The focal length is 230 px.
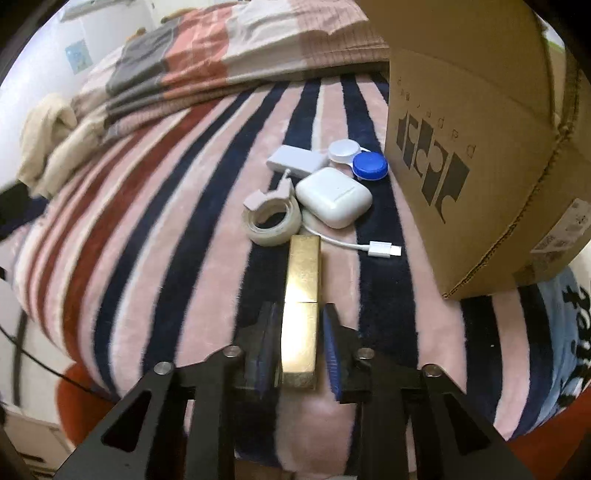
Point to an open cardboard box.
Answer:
[480,148]

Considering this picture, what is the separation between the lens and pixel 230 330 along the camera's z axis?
4.84 inches

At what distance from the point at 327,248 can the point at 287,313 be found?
53mm

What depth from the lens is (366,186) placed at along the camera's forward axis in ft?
0.56

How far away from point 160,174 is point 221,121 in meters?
0.13

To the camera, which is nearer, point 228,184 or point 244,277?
point 244,277

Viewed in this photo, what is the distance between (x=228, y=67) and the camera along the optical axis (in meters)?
0.33

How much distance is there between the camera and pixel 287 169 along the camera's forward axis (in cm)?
18.8

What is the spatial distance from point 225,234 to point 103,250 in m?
0.15

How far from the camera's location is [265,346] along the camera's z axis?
0.09m

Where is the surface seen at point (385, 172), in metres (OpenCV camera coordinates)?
(0.073, -0.064, 0.166)

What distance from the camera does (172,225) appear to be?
17.8 centimetres

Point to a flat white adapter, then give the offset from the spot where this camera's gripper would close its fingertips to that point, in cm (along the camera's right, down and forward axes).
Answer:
(297, 160), offset (0.1, -11.6, 5.8)

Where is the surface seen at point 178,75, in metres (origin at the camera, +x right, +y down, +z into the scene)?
(-0.251, -0.380, 0.331)

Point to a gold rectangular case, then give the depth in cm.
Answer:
[301,291], 11.7 cm

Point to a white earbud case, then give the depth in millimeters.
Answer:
(334, 201), 147 millimeters

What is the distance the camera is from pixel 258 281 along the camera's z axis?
0.453ft

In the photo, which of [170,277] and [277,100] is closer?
[170,277]

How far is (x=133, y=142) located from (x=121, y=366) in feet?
1.46

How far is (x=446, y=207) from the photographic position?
98 mm

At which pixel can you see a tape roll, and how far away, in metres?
[271,223], 0.159 metres

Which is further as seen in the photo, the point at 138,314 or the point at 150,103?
the point at 150,103
